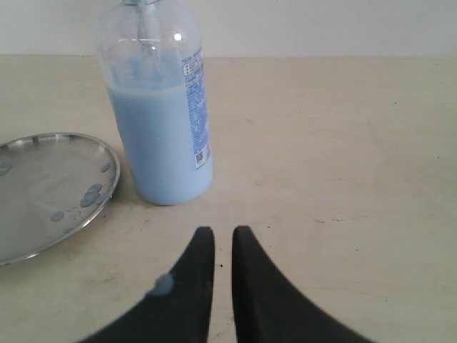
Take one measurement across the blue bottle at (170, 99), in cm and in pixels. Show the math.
Actual size ≈ 8.0 cm
Endpoints: (112, 106), (205, 96)
Size in the image = √((205 − 112)² + (106 − 96)²) = 94 px
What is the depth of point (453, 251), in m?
0.299
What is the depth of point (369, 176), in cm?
37.9
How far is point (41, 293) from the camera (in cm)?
28.7
